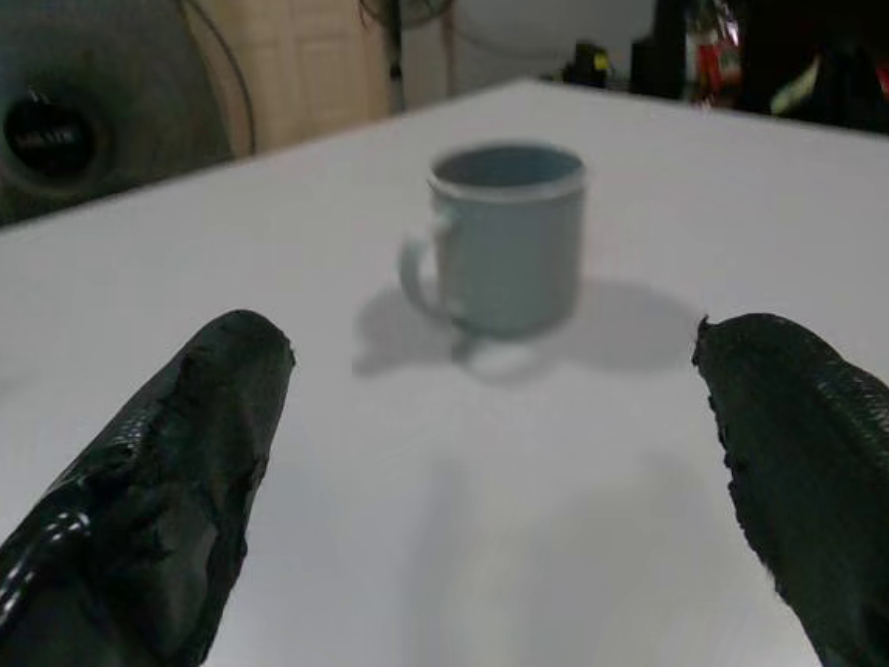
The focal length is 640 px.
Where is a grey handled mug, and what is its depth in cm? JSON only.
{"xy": [506, 239], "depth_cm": 30.3}
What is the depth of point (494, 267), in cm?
30.9
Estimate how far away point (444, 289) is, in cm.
32.0
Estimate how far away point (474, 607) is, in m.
0.187
